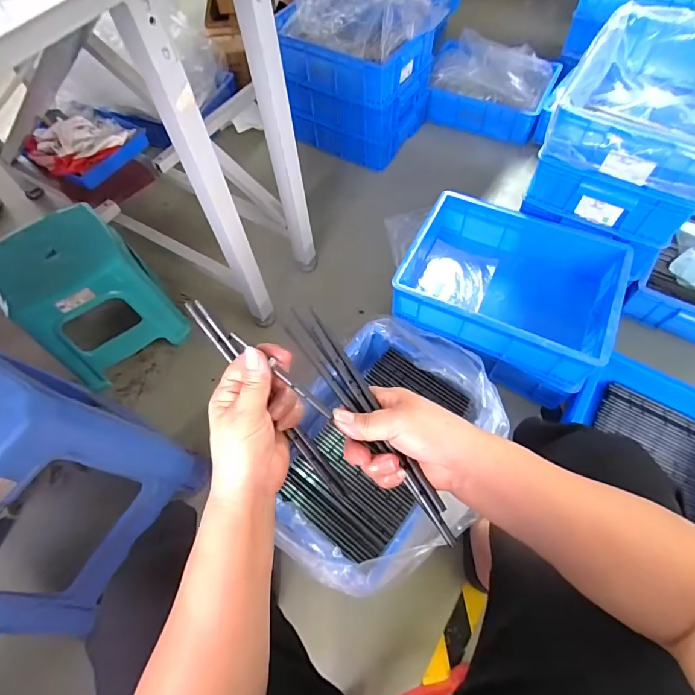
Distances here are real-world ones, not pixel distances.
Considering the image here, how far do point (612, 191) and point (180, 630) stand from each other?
100.2cm

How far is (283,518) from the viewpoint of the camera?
28.32 inches

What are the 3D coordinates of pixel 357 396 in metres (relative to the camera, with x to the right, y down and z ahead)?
(0.009, 0.044, 0.375)

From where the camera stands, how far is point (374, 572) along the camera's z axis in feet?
2.188

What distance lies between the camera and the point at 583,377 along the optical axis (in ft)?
2.561

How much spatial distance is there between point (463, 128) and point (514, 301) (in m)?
0.857

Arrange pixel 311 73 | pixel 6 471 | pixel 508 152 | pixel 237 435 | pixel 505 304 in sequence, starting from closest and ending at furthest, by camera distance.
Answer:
pixel 237 435 → pixel 6 471 → pixel 505 304 → pixel 311 73 → pixel 508 152

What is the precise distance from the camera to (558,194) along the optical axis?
0.904m

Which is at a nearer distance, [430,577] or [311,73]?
[430,577]

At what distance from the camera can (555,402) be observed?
0.899 metres

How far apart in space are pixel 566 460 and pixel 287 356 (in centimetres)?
31.0

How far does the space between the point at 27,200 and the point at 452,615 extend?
5.404 feet

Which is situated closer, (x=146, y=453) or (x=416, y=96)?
(x=146, y=453)

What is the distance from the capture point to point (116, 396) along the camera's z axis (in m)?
1.000

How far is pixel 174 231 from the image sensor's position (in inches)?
56.36

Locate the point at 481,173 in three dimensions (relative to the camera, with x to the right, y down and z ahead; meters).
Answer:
(0.433, -0.562, 1.337)

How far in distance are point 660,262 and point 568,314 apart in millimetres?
384

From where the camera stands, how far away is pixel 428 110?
146.1 cm

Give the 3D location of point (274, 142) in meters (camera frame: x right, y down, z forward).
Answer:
(-0.140, -0.395, 0.797)

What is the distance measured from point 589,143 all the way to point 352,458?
2.588 feet

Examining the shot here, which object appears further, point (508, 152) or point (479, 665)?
point (508, 152)

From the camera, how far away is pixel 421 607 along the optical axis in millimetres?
744

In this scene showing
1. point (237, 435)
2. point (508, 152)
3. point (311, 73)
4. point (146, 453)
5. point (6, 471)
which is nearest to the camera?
point (237, 435)
